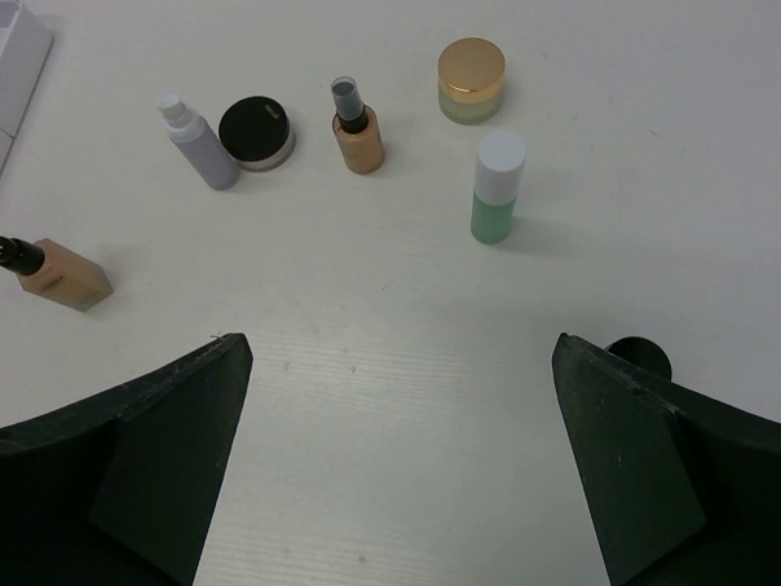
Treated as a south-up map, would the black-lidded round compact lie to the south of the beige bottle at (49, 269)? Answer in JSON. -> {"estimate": "yes"}
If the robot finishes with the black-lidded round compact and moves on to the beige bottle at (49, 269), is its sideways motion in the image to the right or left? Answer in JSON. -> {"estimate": "left"}
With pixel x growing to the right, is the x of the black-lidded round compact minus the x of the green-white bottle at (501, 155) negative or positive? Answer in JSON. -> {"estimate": "negative"}
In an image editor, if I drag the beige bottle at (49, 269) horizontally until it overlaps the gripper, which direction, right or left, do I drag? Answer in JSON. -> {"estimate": "right"}
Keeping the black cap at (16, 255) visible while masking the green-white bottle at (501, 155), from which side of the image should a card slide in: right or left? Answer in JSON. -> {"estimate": "right"}
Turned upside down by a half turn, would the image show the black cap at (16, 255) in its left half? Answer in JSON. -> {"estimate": "no"}
